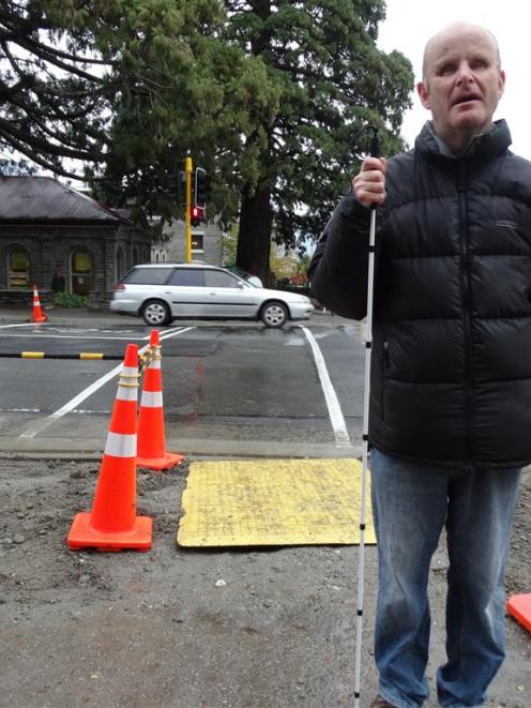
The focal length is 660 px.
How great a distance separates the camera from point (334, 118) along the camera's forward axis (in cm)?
2459

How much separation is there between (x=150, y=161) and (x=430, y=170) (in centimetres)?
1884

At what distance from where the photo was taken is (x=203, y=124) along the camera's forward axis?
1741 centimetres

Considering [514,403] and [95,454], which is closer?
[514,403]

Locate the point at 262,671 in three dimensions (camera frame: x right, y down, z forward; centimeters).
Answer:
(-1, 120, 251)

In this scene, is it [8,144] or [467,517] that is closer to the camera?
[467,517]

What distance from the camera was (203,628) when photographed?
2.80 m

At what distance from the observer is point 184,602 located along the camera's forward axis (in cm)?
301

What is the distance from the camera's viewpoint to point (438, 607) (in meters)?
3.00

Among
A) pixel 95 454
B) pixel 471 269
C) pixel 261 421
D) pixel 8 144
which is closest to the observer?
pixel 471 269

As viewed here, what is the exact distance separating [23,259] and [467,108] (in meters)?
27.9

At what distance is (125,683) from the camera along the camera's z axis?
2.42 m

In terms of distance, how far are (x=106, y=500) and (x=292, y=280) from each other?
48.7 meters

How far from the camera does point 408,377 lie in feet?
6.59

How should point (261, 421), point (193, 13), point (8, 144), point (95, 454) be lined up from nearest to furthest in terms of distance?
point (95, 454) < point (261, 421) < point (193, 13) < point (8, 144)

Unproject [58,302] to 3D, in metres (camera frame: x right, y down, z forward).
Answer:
(-7.89, -1.96, 25.27)

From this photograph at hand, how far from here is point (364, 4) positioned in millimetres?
25531

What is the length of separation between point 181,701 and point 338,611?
0.88 meters

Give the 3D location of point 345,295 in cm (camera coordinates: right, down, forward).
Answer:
(26, -19, 213)

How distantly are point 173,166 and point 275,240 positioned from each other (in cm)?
1029

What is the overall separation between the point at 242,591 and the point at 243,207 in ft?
83.2

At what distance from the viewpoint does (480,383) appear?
6.42 ft

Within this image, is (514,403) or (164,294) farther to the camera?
(164,294)
